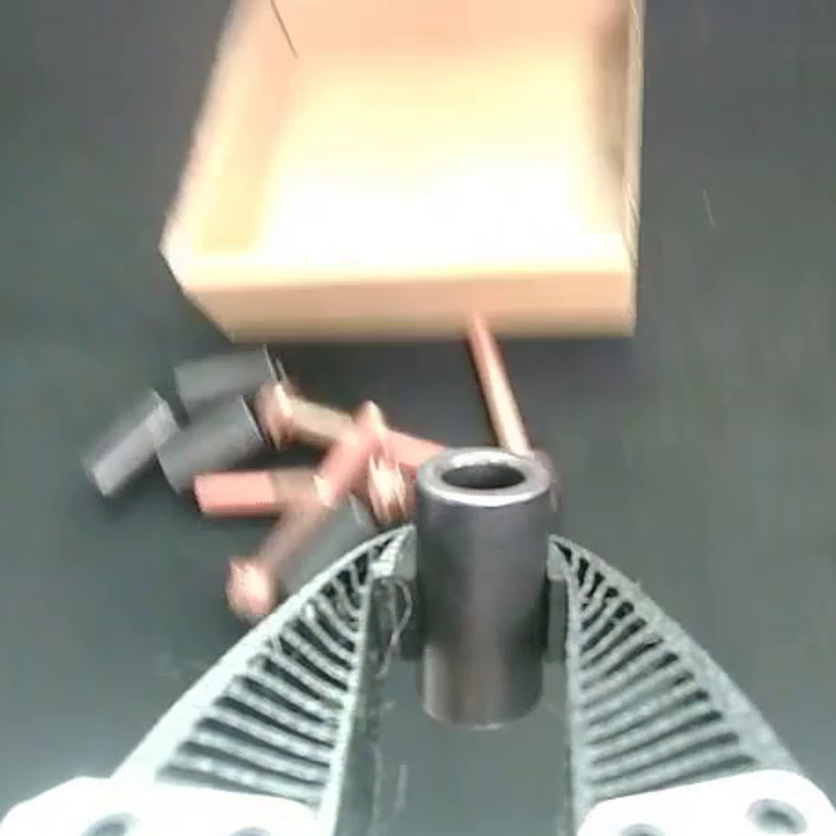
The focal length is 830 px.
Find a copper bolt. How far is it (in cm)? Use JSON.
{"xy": [348, 458], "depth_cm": 29.0}
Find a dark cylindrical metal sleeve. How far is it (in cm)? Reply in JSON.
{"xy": [482, 498], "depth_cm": 11.1}
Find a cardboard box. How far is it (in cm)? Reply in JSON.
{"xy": [405, 169], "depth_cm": 36.4}
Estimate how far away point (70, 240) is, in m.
0.389
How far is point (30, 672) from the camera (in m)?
0.293
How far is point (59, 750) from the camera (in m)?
0.278
